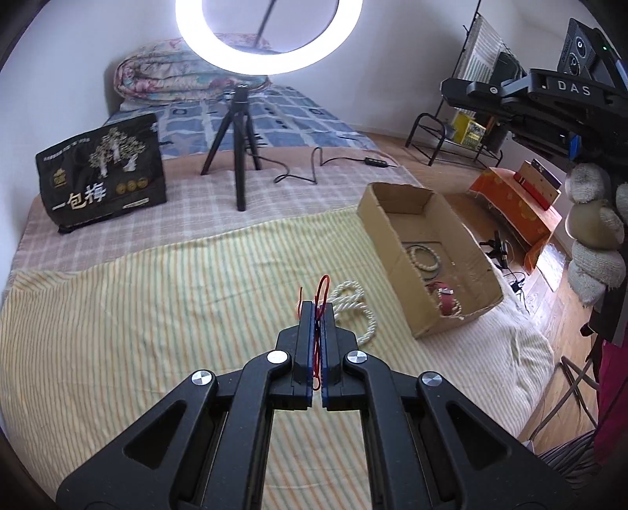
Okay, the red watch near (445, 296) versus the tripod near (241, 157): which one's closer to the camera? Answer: the red watch
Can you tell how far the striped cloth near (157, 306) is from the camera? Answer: approximately 23.0 centimeters
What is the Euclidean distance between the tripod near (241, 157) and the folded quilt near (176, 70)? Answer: approximately 79.6 centimeters
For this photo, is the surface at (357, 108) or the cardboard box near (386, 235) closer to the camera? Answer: the cardboard box near (386, 235)
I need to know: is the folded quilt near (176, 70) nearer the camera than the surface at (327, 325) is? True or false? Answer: false
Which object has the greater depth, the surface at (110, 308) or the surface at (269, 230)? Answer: the surface at (269, 230)
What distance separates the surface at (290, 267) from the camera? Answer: approximately 31.6 centimeters
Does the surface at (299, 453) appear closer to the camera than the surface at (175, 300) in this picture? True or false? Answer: true
